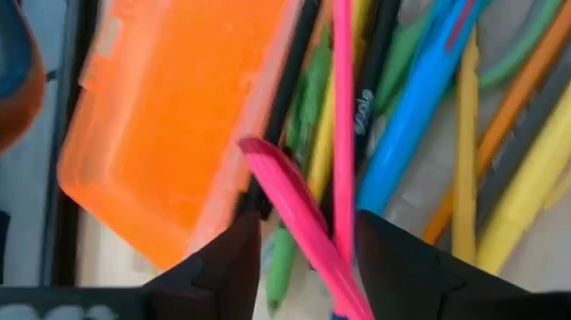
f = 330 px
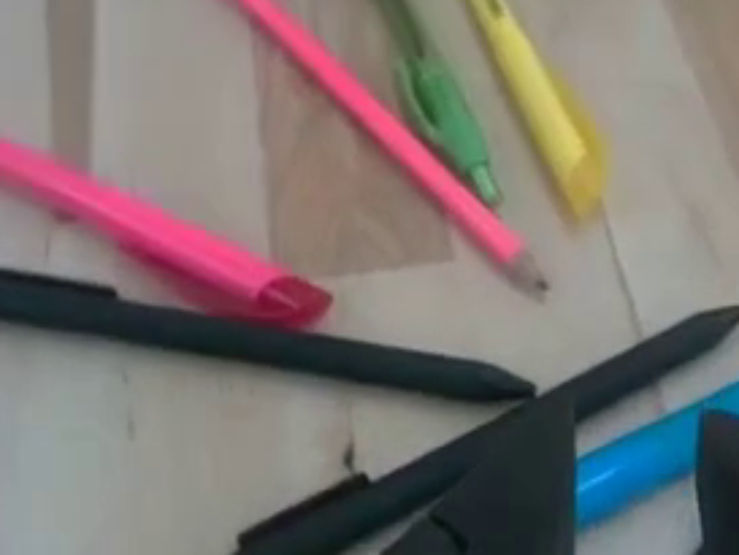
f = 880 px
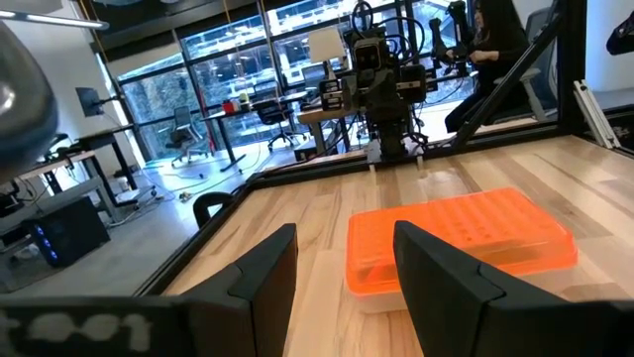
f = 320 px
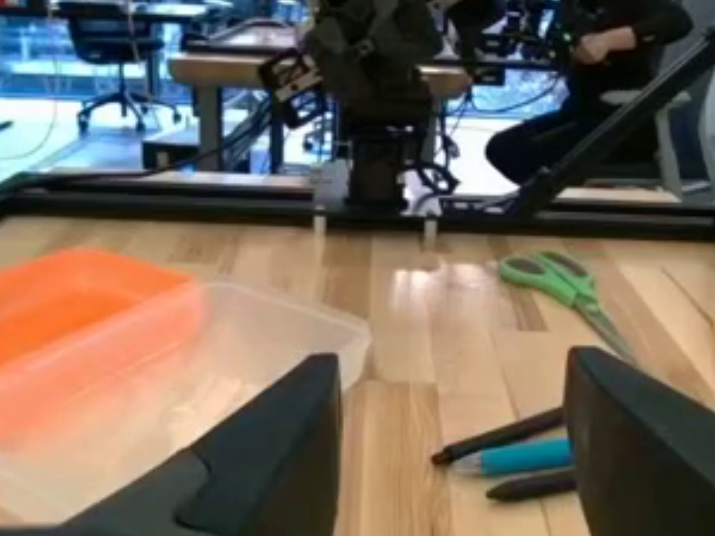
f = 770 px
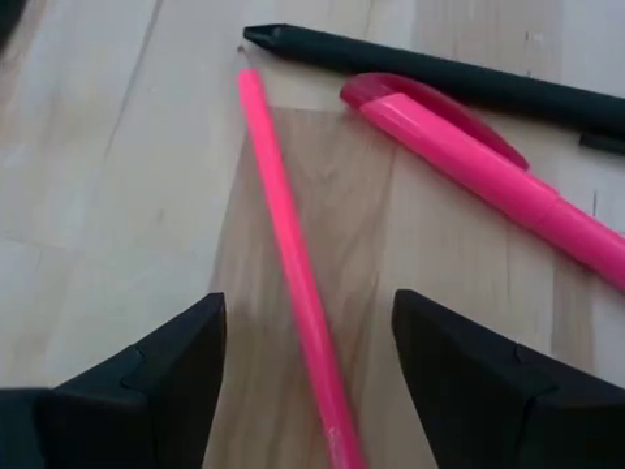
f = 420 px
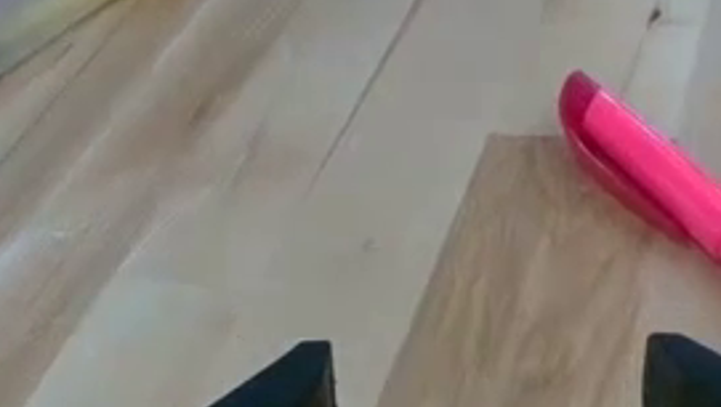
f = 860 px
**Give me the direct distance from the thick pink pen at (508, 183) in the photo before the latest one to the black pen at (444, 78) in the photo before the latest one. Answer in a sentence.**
Going straight from the thick pink pen at (508, 183) in the photo before the latest one to the black pen at (444, 78) in the photo before the latest one covers 3.6 centimeters.

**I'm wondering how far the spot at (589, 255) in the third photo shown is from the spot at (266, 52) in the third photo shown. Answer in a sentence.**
A straight line from the spot at (266, 52) in the third photo shown to the spot at (589, 255) in the third photo shown would be 435.8 centimeters long.

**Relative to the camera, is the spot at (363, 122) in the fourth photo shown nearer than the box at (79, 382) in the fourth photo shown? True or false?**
false

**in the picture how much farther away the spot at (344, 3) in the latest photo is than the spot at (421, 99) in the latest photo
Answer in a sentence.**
The spot at (344, 3) in the latest photo sits deeper in the scene than the spot at (421, 99) in the latest photo, by 5.1 centimeters.

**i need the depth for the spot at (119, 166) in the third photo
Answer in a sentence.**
The spot at (119, 166) in the third photo lies at roughly 403.1 centimeters from the camera.

